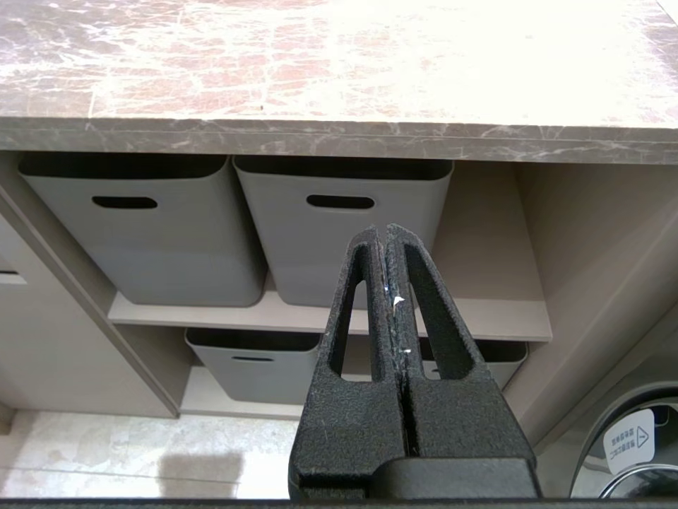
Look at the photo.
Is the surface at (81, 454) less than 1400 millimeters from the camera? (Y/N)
Y
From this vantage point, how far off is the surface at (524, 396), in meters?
0.85 meters
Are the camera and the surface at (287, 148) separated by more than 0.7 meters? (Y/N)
N
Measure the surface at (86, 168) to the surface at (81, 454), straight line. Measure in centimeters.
83 centimeters
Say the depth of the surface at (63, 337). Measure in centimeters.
79 centimeters
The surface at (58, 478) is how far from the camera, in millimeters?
1026 millimeters
